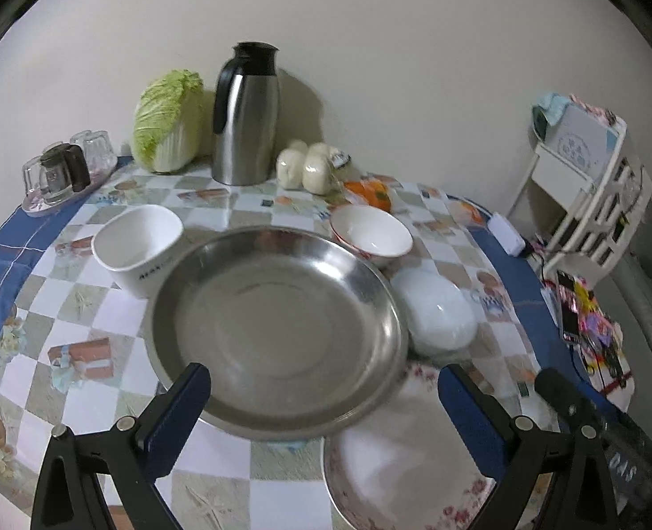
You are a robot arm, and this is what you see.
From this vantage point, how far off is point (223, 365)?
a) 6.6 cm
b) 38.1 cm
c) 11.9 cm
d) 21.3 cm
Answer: d
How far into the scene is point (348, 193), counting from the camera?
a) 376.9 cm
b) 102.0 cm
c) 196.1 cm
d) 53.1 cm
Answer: d
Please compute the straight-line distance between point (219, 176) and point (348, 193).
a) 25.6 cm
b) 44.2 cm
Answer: a
